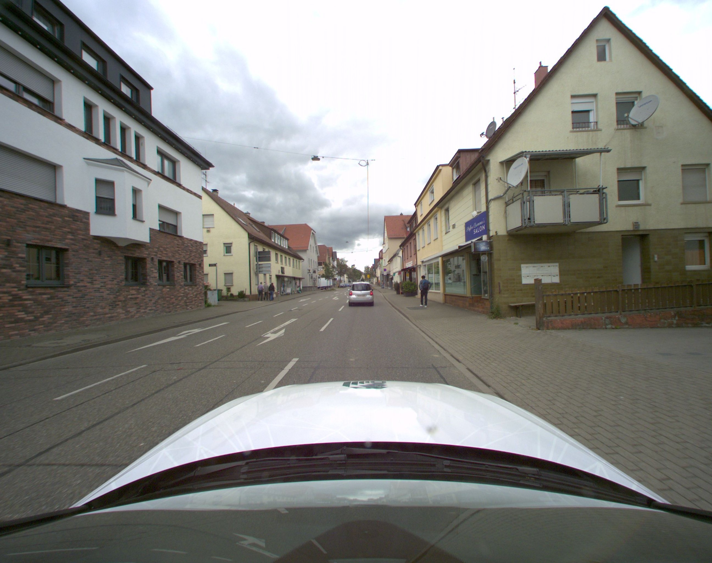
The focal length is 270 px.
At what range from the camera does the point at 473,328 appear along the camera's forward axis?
26.1 ft

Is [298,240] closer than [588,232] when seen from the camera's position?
No

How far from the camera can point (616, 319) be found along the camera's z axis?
732 cm

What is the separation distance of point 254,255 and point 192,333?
1778 centimetres

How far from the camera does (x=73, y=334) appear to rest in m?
8.69

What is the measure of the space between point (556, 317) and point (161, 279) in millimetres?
17440

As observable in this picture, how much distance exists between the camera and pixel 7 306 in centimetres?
757

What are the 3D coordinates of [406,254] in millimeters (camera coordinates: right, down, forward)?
(5010, -2737, 29020)

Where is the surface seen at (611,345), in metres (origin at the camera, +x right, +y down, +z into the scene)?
(5.05, 1.31, 5.38)

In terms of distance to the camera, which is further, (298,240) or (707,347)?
(298,240)

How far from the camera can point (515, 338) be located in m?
6.48

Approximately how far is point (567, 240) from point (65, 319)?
58.0 feet

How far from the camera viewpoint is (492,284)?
984 centimetres

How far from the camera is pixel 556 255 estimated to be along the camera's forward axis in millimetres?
9607

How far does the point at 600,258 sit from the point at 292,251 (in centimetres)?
3943

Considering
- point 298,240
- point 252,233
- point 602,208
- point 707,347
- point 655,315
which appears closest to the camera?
point 707,347

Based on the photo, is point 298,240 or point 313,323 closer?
point 313,323

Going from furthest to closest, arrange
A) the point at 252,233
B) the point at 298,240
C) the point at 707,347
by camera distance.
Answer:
the point at 298,240, the point at 252,233, the point at 707,347

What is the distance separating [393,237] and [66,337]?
47.5m

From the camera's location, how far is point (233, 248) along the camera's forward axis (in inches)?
962

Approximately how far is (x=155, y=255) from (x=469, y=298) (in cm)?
1516

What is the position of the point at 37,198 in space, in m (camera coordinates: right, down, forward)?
(-10.51, -2.62, 8.65)

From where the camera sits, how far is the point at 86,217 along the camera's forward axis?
983cm
